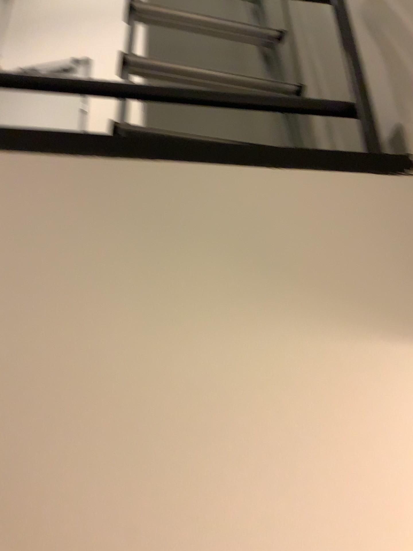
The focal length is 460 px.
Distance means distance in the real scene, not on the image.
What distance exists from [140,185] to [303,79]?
872 mm

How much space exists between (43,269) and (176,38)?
133cm

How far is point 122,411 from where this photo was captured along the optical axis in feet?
1.99

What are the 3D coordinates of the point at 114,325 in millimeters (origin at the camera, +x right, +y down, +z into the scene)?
(-129, 78, 648)

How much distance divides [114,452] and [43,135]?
1.67ft

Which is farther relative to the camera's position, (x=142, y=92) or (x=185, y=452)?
(x=142, y=92)

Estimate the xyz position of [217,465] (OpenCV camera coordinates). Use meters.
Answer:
(0.02, 0.25, 0.60)

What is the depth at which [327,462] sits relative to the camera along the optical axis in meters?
0.62

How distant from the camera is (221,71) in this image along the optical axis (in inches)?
59.6

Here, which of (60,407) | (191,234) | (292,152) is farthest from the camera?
(292,152)

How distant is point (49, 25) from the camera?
12.2 feet

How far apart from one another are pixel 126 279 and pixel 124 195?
0.49 feet

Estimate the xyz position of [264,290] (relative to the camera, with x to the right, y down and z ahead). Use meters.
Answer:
(0.09, 0.03, 0.71)

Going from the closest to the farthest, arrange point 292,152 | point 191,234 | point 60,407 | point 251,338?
point 60,407 → point 251,338 → point 191,234 → point 292,152

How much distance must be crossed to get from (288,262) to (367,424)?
10.5 inches

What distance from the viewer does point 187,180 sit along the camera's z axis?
778 mm

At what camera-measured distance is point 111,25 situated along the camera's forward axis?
11.7 ft

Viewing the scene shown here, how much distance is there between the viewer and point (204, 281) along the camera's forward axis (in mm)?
703

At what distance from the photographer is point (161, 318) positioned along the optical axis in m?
0.67

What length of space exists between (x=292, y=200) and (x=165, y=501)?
51 centimetres

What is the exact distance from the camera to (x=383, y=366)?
689 millimetres

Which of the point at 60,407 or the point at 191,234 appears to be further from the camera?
the point at 191,234
